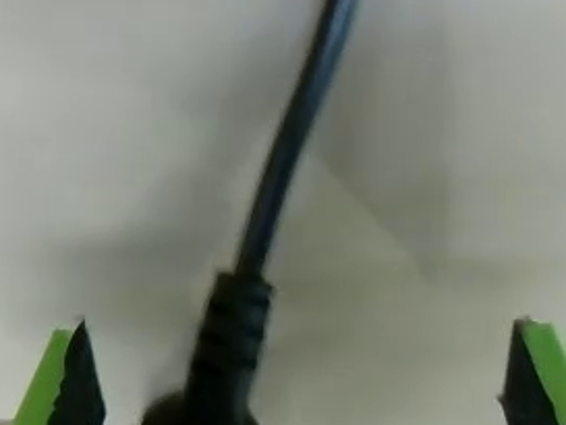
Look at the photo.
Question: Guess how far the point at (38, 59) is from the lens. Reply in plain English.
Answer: Approximately 15.7 cm.

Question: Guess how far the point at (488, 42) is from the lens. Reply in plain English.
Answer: Approximately 14.8 cm.

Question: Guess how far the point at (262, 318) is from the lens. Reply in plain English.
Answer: Approximately 15.7 cm.

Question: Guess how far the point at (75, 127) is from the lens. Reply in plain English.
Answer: Approximately 16.3 cm.

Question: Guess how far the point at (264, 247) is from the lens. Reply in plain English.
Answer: Approximately 16.3 cm.

